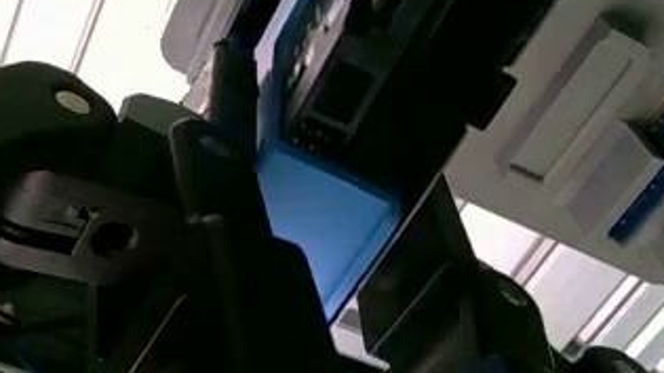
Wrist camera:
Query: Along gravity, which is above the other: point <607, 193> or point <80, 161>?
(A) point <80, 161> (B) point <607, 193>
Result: (A) point <80, 161>
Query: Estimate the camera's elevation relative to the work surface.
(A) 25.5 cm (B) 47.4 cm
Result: (A) 25.5 cm
